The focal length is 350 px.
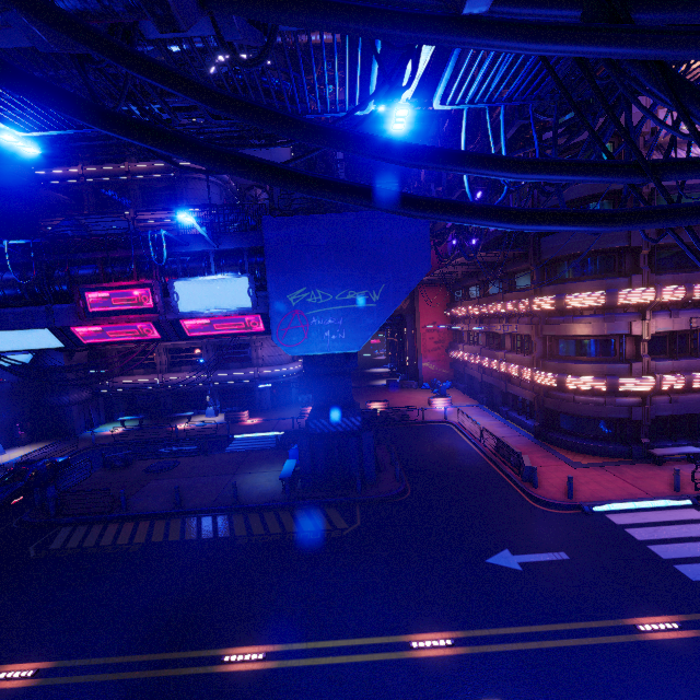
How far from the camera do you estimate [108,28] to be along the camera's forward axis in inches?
150

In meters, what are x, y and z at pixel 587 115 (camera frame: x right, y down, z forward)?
(4.32, -4.26, 6.36)

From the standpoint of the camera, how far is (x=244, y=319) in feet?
53.4

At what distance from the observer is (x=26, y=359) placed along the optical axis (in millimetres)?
31469

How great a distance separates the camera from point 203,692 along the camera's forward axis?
866cm

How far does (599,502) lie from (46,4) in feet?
67.6

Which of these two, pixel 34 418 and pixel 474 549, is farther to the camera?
pixel 34 418

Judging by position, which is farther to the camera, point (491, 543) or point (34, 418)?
point (34, 418)

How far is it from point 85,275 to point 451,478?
20619mm

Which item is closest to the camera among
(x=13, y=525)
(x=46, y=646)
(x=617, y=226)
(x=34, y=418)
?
(x=617, y=226)

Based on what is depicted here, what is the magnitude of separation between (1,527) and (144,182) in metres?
34.3

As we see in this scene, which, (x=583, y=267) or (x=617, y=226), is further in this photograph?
(x=583, y=267)

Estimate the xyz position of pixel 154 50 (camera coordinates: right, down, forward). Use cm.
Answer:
(-2024, -3101, 3628)

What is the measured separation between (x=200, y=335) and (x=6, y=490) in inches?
556

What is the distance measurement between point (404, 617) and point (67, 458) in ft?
77.3

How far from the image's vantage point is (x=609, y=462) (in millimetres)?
19359

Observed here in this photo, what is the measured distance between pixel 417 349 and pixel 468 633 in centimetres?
3428

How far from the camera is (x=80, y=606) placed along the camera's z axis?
11750 mm

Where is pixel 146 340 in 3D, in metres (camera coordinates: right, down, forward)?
(-9.88, -0.45, 16.95)

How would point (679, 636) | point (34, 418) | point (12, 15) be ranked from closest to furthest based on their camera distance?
1. point (12, 15)
2. point (679, 636)
3. point (34, 418)

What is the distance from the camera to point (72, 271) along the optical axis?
15.9 m

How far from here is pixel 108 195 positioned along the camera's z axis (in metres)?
38.2

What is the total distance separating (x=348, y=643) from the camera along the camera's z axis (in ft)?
31.9
